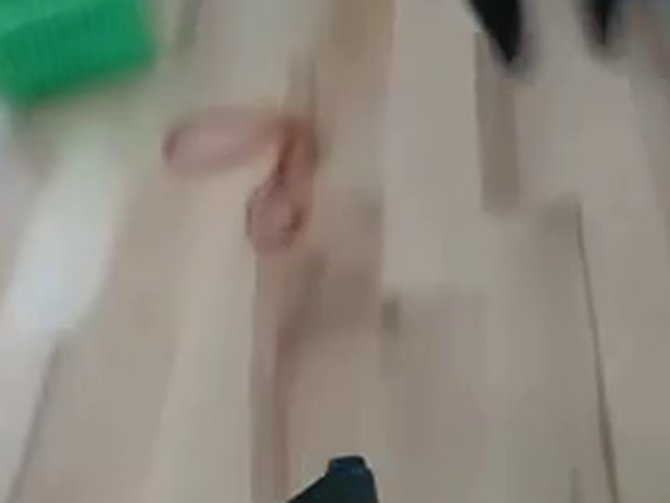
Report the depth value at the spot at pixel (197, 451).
approx. 36.7 centimetres
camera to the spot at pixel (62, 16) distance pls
approx. 52.3 centimetres
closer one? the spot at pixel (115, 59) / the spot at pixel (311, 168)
the spot at pixel (311, 168)
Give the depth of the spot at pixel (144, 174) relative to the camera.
approx. 49.1 centimetres
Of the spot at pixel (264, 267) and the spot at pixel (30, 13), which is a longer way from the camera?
the spot at pixel (30, 13)
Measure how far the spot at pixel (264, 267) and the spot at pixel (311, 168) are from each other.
approx. 6.4 centimetres
